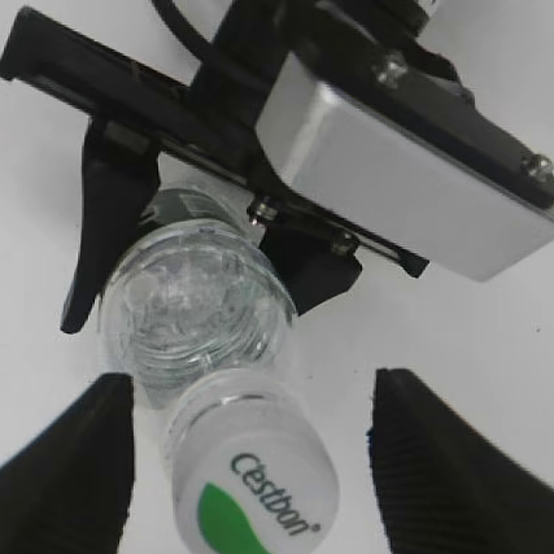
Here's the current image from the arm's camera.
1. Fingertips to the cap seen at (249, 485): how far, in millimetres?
14 mm
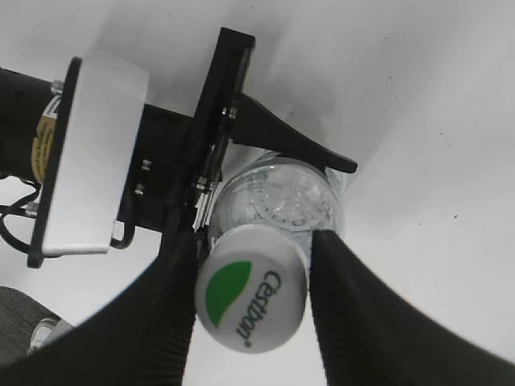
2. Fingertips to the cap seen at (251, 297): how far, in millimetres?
12 mm
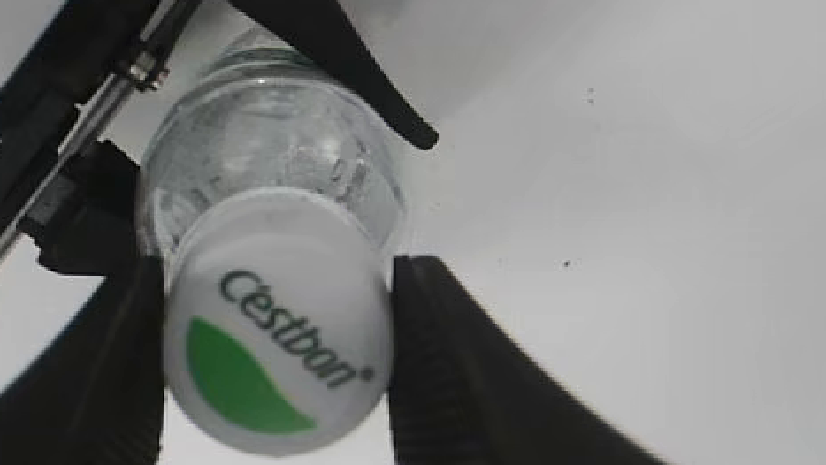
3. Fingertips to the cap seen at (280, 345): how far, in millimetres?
7 mm
